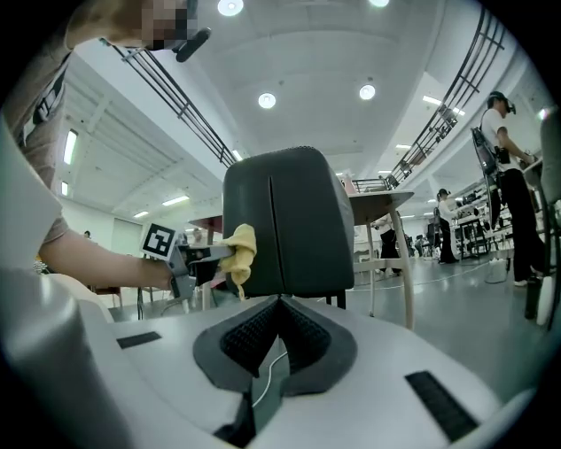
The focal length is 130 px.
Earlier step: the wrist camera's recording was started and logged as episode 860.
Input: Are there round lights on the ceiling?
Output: Yes, there are round lights on the ceiling.
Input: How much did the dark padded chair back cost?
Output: Can't tell from the photo.
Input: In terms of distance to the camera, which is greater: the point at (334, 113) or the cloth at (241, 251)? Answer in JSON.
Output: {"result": "point at (334, 113)"}
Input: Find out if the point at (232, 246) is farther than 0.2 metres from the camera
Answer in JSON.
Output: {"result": true}
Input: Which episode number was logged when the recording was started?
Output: Episode 860.
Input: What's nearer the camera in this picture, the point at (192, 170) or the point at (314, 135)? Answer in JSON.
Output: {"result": "point at (192, 170)"}
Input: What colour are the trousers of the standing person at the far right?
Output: The trousers are black.
